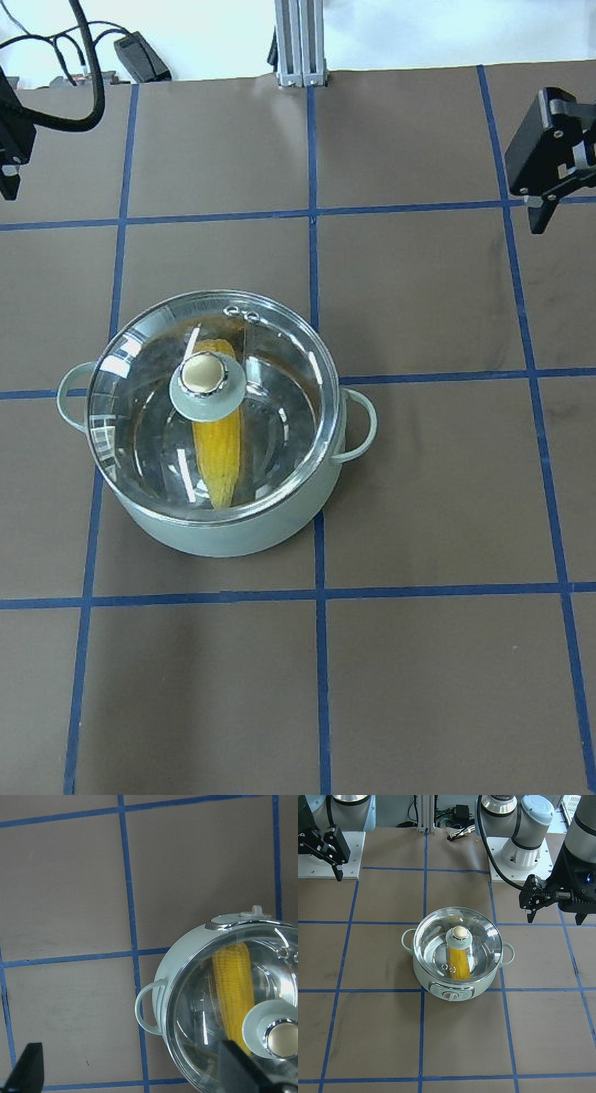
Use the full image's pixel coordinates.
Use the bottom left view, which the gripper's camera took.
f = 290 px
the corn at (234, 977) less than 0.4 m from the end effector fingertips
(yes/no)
Yes.

